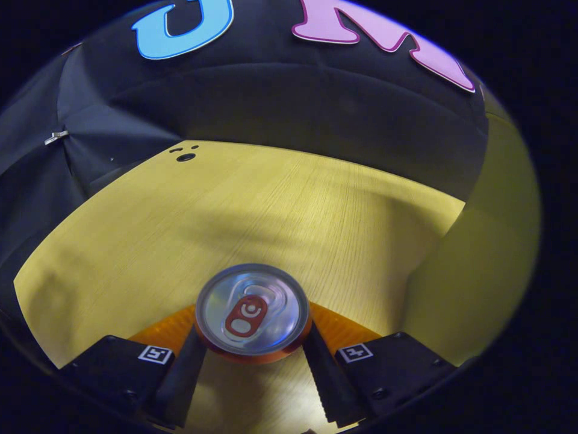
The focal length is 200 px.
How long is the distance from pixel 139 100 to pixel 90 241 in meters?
0.497

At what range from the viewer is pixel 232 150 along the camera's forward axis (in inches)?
18.89

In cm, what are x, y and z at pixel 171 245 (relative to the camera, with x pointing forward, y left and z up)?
(22.6, 15.8, -4.3)

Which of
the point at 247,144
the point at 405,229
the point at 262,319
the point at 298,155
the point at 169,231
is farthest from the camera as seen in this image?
the point at 247,144

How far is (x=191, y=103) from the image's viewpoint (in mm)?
380

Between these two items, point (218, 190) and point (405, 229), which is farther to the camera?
point (218, 190)

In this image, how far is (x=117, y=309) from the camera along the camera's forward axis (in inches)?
5.27

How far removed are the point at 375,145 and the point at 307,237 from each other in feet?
0.994

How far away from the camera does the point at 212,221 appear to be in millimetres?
270

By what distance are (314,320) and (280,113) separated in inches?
17.02

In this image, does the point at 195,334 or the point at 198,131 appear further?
the point at 198,131

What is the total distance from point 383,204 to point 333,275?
20.5 centimetres

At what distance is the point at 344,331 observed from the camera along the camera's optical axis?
90 millimetres

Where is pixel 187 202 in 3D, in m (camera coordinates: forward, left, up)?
(0.302, 0.174, 0.031)

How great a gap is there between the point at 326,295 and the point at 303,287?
0.093ft

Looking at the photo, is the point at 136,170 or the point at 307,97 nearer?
the point at 307,97

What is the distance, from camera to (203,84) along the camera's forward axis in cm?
31.8

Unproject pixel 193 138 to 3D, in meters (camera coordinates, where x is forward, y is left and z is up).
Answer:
(0.539, 0.302, 0.301)

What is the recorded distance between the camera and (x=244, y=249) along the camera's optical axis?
0.235 meters

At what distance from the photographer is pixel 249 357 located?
0.218 feet

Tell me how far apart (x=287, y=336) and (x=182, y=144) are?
0.677 meters

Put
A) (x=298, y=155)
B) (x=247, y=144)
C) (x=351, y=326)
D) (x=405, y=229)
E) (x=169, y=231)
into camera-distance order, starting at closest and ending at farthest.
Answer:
(x=351, y=326), (x=169, y=231), (x=405, y=229), (x=298, y=155), (x=247, y=144)

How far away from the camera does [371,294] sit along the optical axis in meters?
0.195
